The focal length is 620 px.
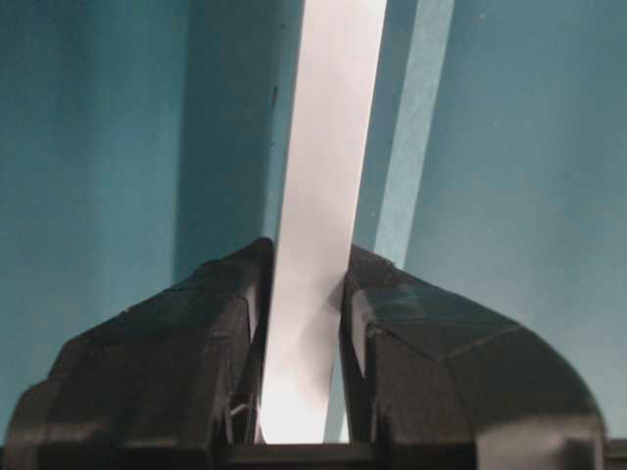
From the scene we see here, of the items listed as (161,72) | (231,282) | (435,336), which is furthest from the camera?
(161,72)

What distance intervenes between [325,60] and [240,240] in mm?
116

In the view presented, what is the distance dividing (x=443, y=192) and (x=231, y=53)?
0.285ft

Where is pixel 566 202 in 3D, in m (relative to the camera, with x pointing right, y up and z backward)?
(0.095, 0.010, -0.224)

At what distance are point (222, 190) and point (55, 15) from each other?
77mm

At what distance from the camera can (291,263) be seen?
0.124 m

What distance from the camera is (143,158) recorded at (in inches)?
8.33

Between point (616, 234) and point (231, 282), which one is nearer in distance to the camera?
point (231, 282)

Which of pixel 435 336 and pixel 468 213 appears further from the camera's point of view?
pixel 468 213

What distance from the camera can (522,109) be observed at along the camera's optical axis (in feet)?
0.700

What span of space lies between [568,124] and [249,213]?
0.378ft

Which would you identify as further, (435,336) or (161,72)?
(161,72)

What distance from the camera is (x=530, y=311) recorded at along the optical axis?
0.234 m

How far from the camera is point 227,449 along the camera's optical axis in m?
0.078

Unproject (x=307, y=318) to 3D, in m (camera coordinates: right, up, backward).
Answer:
(0.001, -0.018, -0.128)

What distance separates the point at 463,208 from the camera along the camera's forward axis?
222 mm

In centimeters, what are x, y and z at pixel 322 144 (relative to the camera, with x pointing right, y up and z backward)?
(0.4, 1.6, -11.7)

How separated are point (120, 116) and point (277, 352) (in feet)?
0.378

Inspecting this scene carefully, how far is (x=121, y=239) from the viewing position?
0.219 metres

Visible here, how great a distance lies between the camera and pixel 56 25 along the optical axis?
19.9cm

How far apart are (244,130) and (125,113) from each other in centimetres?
4.0

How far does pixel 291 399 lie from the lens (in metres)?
0.130

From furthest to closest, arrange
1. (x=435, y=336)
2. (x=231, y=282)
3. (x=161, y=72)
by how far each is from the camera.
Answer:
(x=161, y=72), (x=231, y=282), (x=435, y=336)
